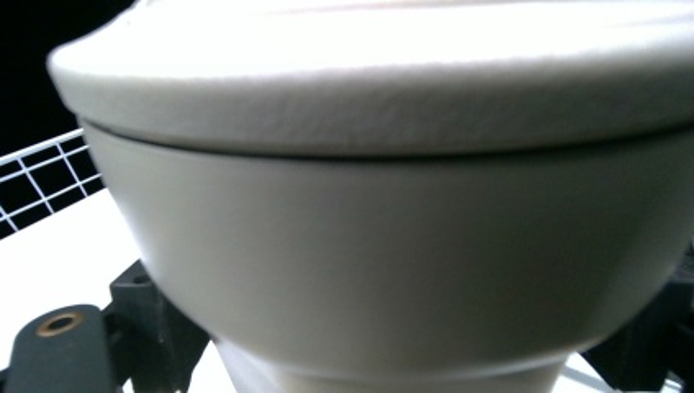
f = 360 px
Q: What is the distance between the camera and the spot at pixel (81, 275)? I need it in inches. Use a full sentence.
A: As far as I can tell, the spot at pixel (81, 275) is 9.0 in from the camera.
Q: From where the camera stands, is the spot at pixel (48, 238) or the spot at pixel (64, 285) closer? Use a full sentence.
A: Of the spot at pixel (48, 238) and the spot at pixel (64, 285), the shallower in depth is the spot at pixel (64, 285).
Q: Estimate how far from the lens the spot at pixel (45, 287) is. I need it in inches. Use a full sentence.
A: The spot at pixel (45, 287) has a depth from the camera of 8.8 in.
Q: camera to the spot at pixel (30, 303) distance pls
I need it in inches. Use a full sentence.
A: As far as I can tell, the spot at pixel (30, 303) is 8.3 in from the camera.
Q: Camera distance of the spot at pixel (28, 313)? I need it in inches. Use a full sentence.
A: The distance from the camera to the spot at pixel (28, 313) is 8.1 in.
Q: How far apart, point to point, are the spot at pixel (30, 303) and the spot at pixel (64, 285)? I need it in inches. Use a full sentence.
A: The estimated distance from the spot at pixel (64, 285) to the spot at pixel (30, 303) is 0.7 in.
